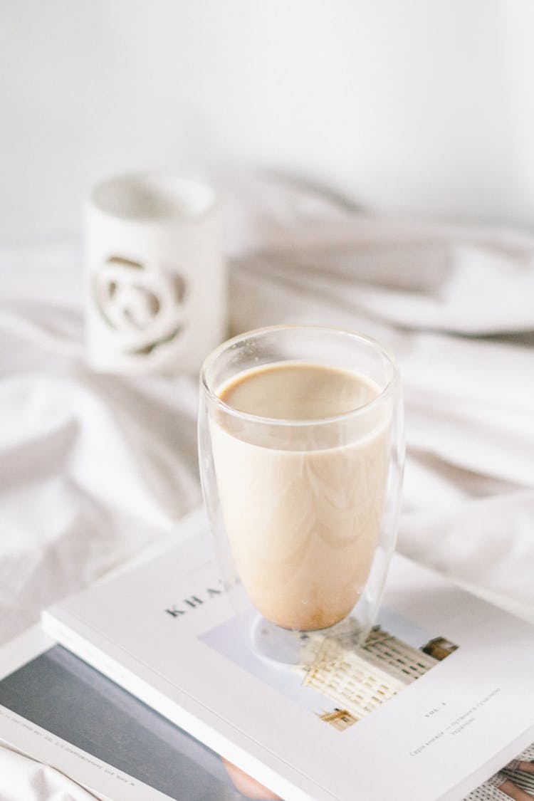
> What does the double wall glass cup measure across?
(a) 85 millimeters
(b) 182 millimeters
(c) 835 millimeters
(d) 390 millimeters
(a) 85 millimeters
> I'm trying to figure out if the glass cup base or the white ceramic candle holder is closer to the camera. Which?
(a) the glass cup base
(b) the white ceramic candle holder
(a) the glass cup base
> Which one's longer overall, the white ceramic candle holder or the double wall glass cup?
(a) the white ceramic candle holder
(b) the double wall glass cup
(b) the double wall glass cup
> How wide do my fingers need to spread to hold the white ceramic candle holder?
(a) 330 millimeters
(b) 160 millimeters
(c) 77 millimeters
(c) 77 millimeters
